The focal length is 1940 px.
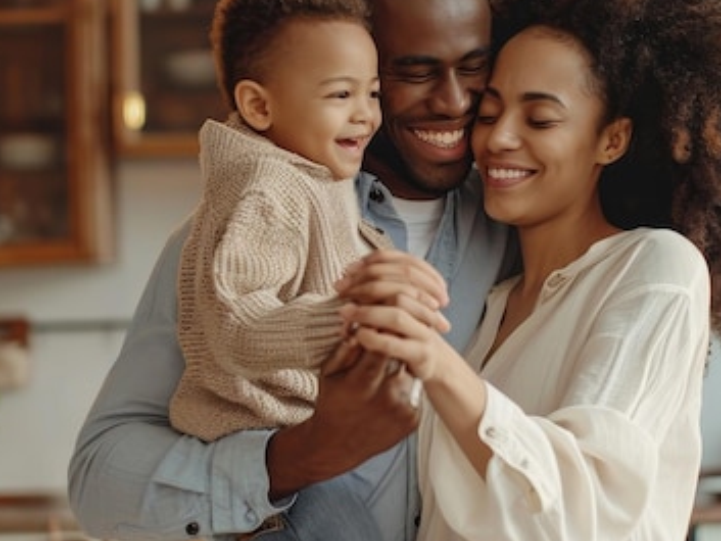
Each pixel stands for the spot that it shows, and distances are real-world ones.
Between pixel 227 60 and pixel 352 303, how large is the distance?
1.79ft

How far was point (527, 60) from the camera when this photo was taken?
217 cm

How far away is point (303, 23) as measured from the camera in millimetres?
2094

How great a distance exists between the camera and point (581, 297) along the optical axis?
80.9 inches

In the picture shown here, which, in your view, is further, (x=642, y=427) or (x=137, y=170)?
(x=137, y=170)

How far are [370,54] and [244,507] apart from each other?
1.69 ft

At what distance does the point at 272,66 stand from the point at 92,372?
3.60 metres

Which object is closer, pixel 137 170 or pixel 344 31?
pixel 344 31

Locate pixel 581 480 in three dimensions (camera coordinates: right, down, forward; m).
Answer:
(0.21, 0.20, 1.82)

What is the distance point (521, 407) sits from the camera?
2.04 meters

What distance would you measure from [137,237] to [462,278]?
11.1 ft

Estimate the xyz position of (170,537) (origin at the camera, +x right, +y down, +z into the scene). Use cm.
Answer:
(-20, 28, 204)

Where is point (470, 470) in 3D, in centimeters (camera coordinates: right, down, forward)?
(10, 19, 182)

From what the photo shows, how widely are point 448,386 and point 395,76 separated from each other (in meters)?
0.59

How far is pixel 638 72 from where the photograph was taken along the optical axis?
7.14 ft

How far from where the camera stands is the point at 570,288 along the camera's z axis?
82.3 inches

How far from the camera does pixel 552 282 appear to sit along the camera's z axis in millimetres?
2129

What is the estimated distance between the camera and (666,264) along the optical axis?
2.00m

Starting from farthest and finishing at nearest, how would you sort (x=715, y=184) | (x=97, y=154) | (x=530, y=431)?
(x=97, y=154), (x=715, y=184), (x=530, y=431)

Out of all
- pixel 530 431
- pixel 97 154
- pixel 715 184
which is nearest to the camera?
pixel 530 431

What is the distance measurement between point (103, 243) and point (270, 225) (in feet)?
11.6

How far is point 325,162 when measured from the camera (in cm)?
208
